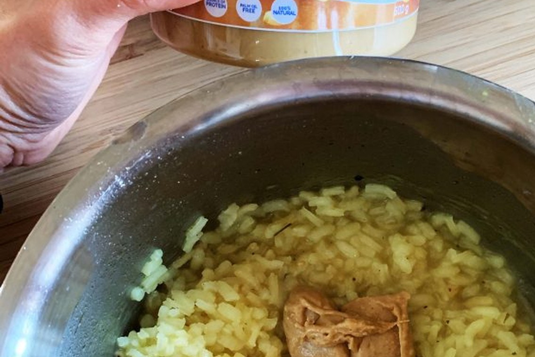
How far from the camera would you say the scoop of peanut butter seen at [352, 336] is?

29.0 cm

